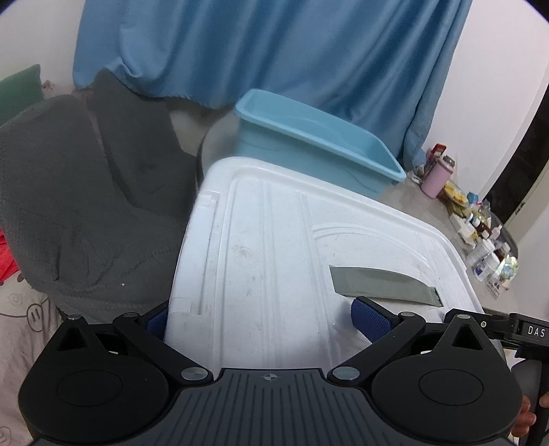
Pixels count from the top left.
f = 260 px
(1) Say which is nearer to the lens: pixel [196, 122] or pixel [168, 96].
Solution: pixel [168, 96]
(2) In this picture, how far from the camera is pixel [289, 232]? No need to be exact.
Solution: 18 centimeters
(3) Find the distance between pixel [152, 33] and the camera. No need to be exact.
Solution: 61 centimeters
